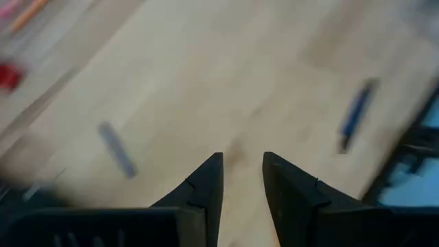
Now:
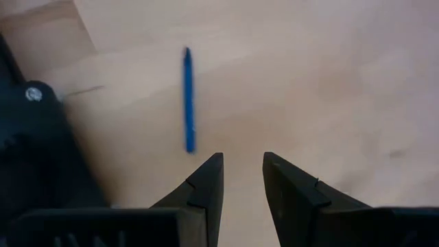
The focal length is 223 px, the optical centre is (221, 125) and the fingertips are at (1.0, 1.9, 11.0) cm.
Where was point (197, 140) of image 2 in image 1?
[135, 166]
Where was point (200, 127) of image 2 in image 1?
[132, 159]
